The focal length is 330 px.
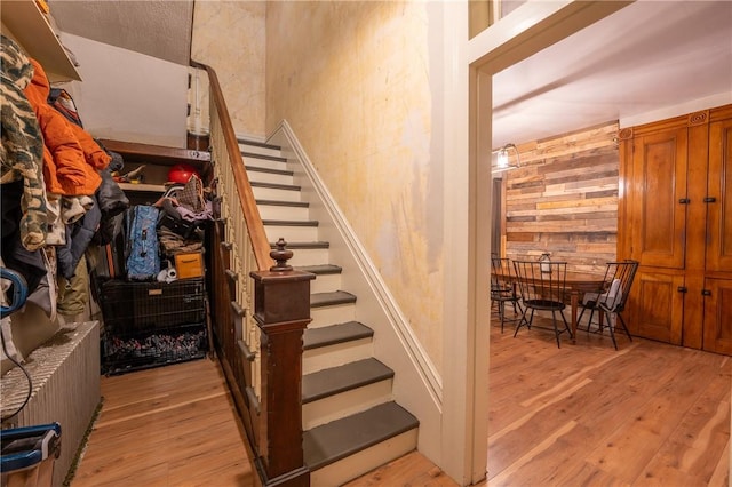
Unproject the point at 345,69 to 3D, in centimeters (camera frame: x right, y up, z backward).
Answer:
(-15, 131, -247)

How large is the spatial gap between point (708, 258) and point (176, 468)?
4.67 metres

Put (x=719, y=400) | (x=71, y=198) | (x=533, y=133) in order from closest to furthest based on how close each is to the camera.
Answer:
(x=71, y=198)
(x=719, y=400)
(x=533, y=133)

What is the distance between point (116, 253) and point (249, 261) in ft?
6.43

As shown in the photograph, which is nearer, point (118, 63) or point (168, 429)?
point (168, 429)

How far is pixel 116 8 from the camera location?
2.86 meters

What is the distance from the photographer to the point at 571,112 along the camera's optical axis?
12.4 ft

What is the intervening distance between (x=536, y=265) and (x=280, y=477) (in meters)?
4.08

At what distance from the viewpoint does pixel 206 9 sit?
163 inches

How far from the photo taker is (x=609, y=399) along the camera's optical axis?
235 cm

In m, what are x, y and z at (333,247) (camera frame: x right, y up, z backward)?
(-0.26, -0.03, -2.64)

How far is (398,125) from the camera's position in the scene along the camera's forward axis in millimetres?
1930

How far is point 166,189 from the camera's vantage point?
308cm

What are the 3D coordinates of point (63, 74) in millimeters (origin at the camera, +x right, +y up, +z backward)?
(-1574, 878, -1718)

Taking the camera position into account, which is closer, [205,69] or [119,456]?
[119,456]

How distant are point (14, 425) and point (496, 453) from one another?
2045 mm

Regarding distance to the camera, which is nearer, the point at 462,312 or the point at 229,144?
the point at 462,312

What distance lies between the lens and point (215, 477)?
1.58 meters

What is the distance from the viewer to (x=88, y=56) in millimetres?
2889

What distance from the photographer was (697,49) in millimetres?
2484

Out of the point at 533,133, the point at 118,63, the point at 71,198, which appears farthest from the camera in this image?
the point at 533,133

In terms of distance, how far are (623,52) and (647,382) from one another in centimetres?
258

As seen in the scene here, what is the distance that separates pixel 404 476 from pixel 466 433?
14.8 inches
